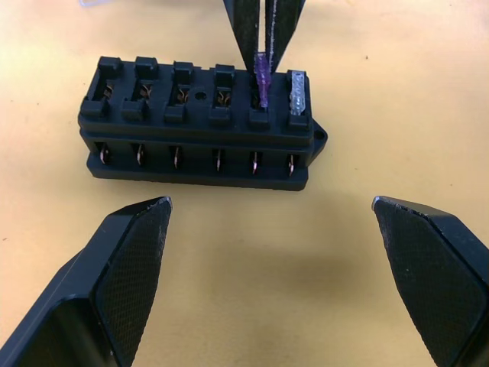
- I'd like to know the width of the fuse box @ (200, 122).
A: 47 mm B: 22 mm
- A: 47 mm
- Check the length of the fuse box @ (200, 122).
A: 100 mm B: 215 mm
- A: 100 mm
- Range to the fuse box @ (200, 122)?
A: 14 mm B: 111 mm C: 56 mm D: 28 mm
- B: 111 mm
